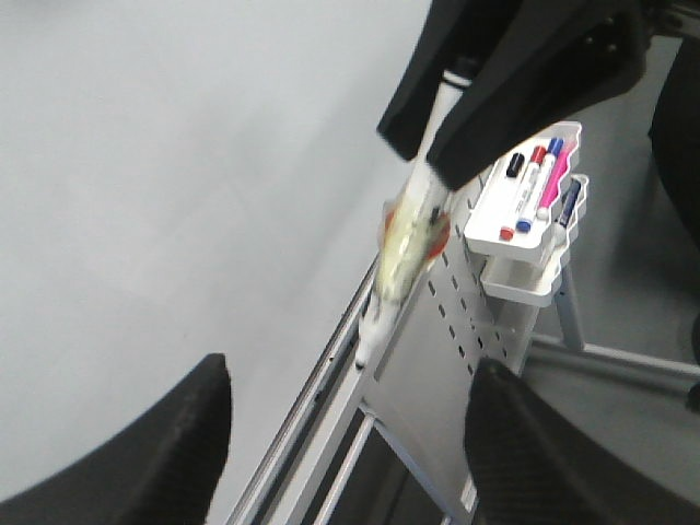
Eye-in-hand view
Query: Find the depth of pixel (214, 144). Roughly is fine.
Result: 0.31 metres
Query: Which of pixel (84, 409) or pixel (629, 389) is the shorter distance from the camera?
Result: pixel (84, 409)
Query: Need depth of pixel (503, 457) from the camera. Roughly is fine.
Result: 0.09 metres
Query: Given pixel (634, 195) and pixel (638, 335), return the one closer to the camera.
Result: pixel (638, 335)
Query: Measure the straight-line distance from pixel (214, 144) to pixel (638, 335). Roughly is fine.
Result: 1.16 metres
Query: What is the distance between the camera and pixel (394, 271)? Roughly is fine.
Result: 0.20 metres
Query: Not the pixel distance, the real one: how far is pixel (634, 195) from pixel (629, 389)? Roughly is fine.
Result: 0.56 metres
Query: Using depth, how far is pixel (84, 409) from pixel (503, 457)? Roughly is fine.
Result: 0.23 metres
